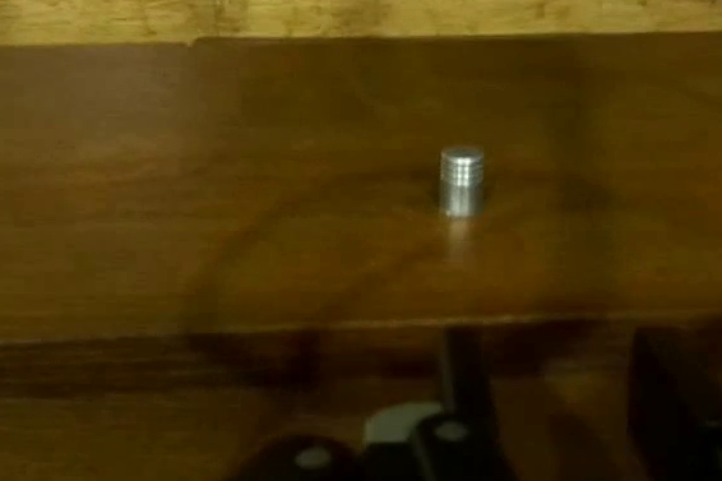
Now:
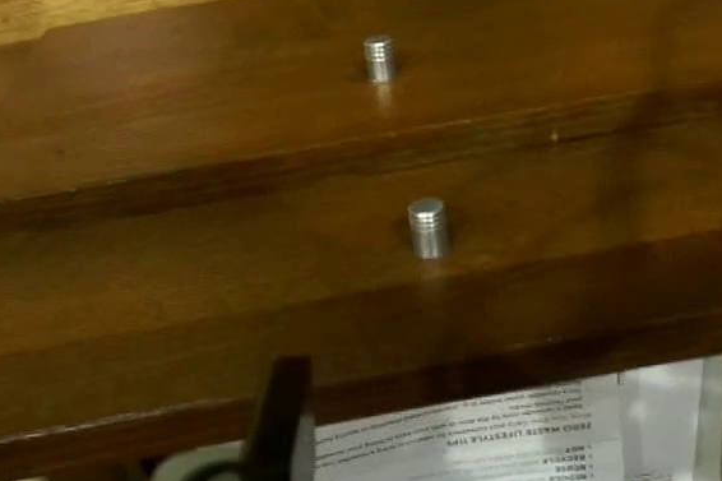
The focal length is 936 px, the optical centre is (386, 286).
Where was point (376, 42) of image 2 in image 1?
[457, 154]
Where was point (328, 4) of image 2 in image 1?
[374, 76]
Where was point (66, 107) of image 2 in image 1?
out of view
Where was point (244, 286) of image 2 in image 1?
out of view
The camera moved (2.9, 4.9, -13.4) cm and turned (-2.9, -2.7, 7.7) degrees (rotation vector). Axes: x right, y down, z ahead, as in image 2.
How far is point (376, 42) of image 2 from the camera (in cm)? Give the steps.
In image 1: (457, 154)
Lens distortion: small
With the camera's turn undone = (457, 154) rotated by (2.9, 2.7, -7.7) degrees = (480, 93)
Parallax in x = 480 - 376 = 104 px
Pixels from centre = 480 - 386 = 94 px
Depth = (focal length · move right - pixels from centre · move ahead) / parallax = (936 · 2.9 - 94 · (-13.4)) / 104 = (2714.4 - (-1259.6)) / 104 = 3974 / 104 = 38.2 cm
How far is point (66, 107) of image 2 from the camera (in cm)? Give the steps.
In image 1: out of view, so can't triangulate
Estimated depth ≈ 40.5 cm
